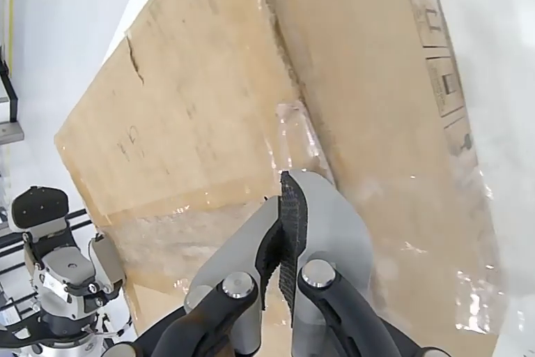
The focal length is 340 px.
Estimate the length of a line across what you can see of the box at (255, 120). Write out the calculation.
True size: about 25.2 cm
Edges: (93, 81), (479, 176)
Apparent size = sqrt((479 - 93)^2 + (176 - 81)^2) = 398 px
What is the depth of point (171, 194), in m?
0.201
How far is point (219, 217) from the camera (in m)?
0.178
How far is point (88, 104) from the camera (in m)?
0.226
